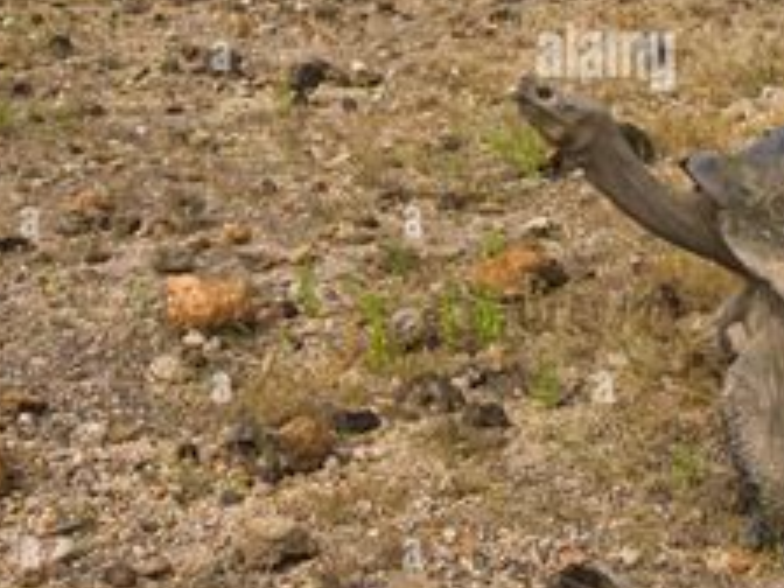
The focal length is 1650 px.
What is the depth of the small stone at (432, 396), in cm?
602.5
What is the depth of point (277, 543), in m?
4.97
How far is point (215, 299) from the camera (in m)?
6.66
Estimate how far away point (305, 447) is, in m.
5.57
